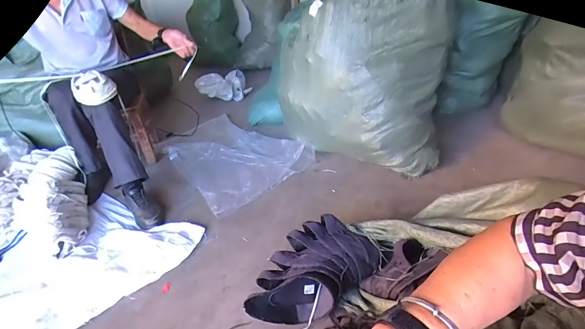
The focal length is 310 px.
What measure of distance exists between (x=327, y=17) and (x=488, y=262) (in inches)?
41.96

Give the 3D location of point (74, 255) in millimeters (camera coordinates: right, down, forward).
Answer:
(-772, 323, 1081)

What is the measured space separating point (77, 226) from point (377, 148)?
4.176 feet

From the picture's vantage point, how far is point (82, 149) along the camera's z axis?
4.353 feet

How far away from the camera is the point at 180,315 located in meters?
0.89

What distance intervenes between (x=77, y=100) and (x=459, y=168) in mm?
1688

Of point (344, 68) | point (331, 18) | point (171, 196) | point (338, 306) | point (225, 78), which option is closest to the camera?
point (338, 306)

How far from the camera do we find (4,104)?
1617mm

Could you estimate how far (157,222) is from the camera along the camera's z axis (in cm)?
121.2

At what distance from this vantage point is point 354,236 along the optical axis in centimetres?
90.2

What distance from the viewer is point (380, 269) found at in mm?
862

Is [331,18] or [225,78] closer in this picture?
[331,18]

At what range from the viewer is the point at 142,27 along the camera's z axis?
1.43 metres

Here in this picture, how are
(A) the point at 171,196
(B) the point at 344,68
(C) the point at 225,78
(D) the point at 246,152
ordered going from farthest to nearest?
(C) the point at 225,78 → (D) the point at 246,152 → (A) the point at 171,196 → (B) the point at 344,68

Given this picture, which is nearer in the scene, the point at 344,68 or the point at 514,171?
the point at 344,68

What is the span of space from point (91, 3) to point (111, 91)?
0.41 m

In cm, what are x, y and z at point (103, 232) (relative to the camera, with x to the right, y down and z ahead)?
(-74.6, 26.9, 120.8)

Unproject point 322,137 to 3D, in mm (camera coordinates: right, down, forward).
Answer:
(151, -135, 1523)

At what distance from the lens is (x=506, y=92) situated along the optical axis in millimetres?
2165

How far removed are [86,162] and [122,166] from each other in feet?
0.87

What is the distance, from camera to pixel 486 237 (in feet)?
1.10

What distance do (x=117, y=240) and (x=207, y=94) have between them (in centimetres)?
151.4

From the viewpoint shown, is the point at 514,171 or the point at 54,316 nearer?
the point at 54,316
